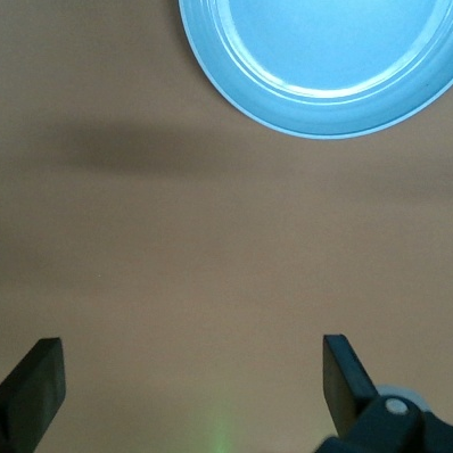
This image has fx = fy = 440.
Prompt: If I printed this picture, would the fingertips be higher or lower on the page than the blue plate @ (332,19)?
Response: lower

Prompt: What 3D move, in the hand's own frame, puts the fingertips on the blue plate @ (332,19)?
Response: 3.3 in right; 5.9 in up; 5.5 in forward

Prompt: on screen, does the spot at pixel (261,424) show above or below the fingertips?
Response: below

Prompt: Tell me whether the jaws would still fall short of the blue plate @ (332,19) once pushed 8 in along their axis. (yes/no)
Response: no

